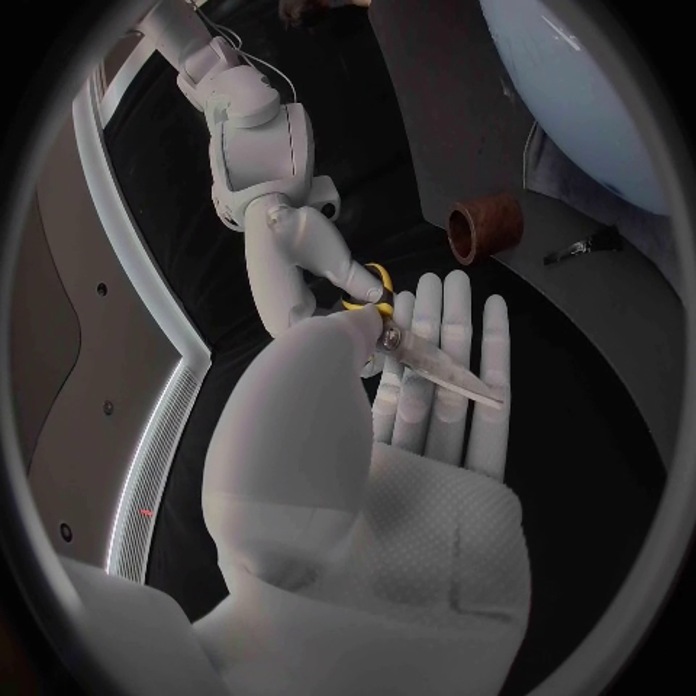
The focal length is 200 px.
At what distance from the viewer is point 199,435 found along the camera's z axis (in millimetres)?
952

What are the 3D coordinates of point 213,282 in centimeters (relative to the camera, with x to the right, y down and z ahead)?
(-93.5, -36.8, 114.5)

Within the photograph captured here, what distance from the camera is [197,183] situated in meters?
0.801

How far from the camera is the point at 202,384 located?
1.292 m

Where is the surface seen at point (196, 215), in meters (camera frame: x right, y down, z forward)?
(-0.947, -0.661, 0.897)

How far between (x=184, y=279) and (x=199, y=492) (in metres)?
1.142

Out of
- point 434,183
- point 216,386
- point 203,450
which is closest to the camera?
point 434,183

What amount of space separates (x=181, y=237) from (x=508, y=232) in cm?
160.3

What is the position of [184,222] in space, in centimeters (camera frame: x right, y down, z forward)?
(-105.5, -64.8, 90.4)

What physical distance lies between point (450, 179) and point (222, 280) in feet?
4.414

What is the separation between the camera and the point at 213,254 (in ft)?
3.433

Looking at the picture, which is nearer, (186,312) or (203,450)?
(203,450)

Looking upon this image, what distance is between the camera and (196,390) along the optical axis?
1233 mm

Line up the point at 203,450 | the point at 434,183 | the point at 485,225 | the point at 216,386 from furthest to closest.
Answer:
1. the point at 216,386
2. the point at 203,450
3. the point at 434,183
4. the point at 485,225

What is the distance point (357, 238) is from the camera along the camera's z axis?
105.1 centimetres

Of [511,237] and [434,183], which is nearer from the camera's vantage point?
[511,237]

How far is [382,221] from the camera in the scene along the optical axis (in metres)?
0.992

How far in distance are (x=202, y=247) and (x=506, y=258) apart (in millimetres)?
1496

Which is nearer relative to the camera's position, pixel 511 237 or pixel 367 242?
pixel 511 237

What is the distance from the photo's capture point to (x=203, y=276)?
43.90 inches

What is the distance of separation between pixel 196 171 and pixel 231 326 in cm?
90.0

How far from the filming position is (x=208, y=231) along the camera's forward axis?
0.962m

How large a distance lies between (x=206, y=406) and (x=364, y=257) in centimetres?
126.4
